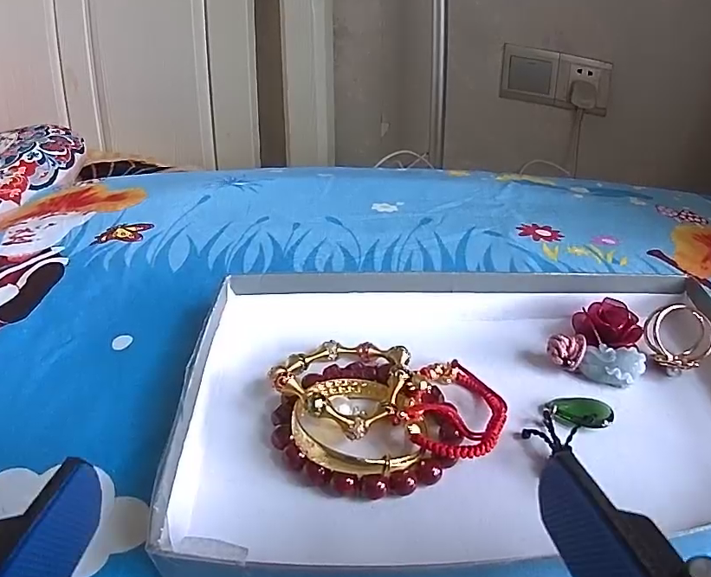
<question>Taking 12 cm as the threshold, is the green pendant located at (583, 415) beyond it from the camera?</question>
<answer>yep</answer>
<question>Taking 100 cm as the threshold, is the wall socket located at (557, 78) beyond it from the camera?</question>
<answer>nope</answer>
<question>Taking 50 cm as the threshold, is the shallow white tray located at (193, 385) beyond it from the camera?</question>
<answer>nope</answer>
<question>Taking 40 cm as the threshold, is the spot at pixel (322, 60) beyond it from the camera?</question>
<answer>yep</answer>
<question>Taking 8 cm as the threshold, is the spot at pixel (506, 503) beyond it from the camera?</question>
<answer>yep</answer>
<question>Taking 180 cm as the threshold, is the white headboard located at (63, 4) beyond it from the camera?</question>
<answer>nope</answer>
